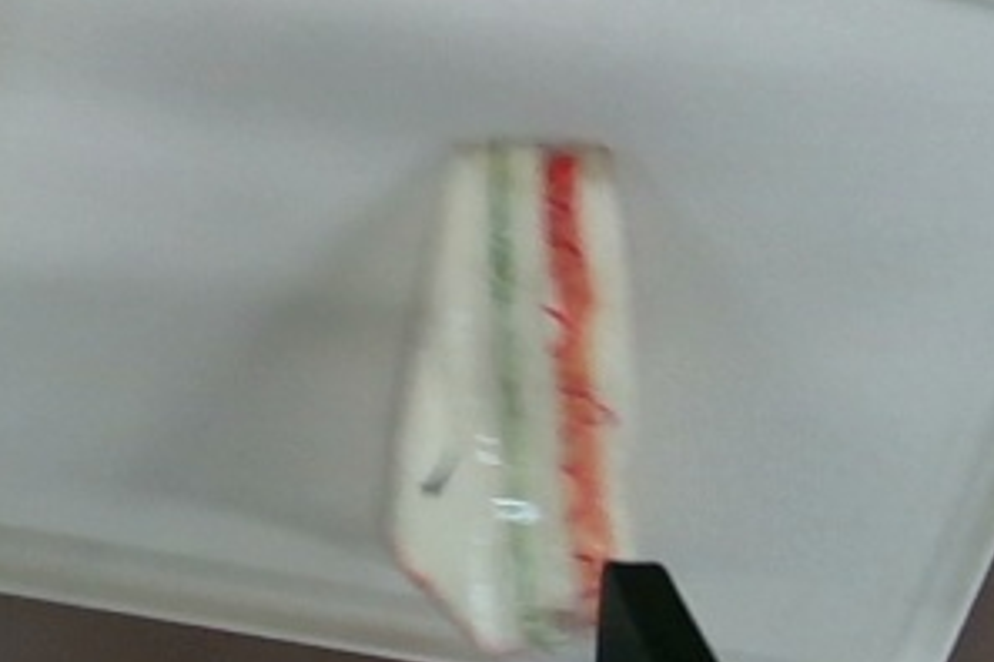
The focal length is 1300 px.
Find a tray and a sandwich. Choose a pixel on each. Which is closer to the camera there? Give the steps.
Tray: pixel (182, 182), depth ≈ 39.2 cm
Sandwich: pixel (520, 379), depth ≈ 35.3 cm
Compare the depths: 35.3 < 39.2
Closer: sandwich
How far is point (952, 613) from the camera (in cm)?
45.6
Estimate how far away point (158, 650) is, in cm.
44.5
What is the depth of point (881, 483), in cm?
43.7
